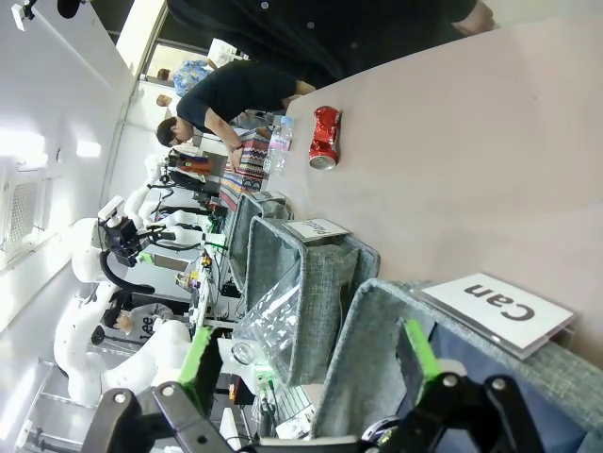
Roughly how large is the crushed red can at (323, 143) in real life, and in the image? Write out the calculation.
Real size ≈ 12.7 cm
Endpoints: (322, 169), (326, 106)
Size in the image = √((326 − 322)² + (169 − 106)²) = 63 px
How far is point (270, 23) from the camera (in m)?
0.634
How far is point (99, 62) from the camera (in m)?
3.191
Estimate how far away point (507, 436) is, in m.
0.069
